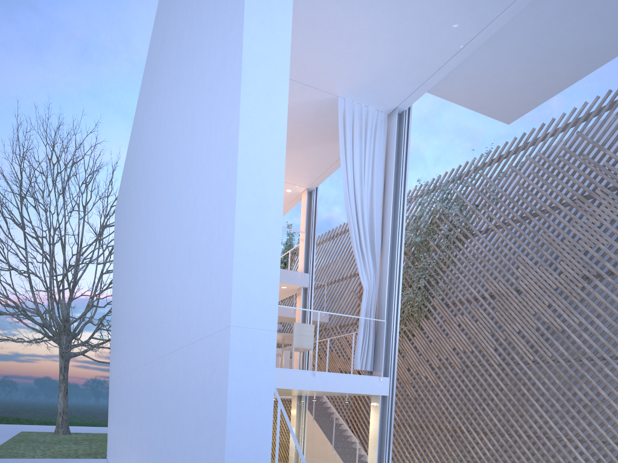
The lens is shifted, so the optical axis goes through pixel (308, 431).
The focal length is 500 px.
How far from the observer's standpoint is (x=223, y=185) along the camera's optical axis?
205cm

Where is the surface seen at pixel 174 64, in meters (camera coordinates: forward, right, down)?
(3.28, -0.89, -2.42)

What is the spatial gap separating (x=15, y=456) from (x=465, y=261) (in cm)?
776

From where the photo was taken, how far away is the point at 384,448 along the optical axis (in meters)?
4.50

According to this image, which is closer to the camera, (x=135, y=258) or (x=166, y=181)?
(x=166, y=181)

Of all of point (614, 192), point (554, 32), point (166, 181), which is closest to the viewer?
point (166, 181)

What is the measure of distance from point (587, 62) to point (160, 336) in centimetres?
401

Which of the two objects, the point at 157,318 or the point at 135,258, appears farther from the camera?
the point at 135,258

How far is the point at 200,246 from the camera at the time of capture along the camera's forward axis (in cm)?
242

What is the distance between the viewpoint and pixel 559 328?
4.90 m

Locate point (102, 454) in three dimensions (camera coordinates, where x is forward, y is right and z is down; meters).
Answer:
(9.53, -3.96, 0.45)

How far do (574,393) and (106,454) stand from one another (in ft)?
26.2

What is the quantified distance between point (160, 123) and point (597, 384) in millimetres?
4333

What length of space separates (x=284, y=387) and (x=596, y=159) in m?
4.91

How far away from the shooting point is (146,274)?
14.2ft

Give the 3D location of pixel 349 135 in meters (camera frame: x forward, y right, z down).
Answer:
(4.27, 0.35, -2.54)

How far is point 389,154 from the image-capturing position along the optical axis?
4403 millimetres

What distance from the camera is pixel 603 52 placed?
12.6ft

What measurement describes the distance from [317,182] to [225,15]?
3.93m

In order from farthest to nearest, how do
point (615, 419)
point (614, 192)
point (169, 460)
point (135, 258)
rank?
1. point (614, 192)
2. point (135, 258)
3. point (615, 419)
4. point (169, 460)

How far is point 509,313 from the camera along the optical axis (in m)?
5.39

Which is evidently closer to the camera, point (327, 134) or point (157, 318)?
point (157, 318)

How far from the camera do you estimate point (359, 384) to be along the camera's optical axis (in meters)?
4.33
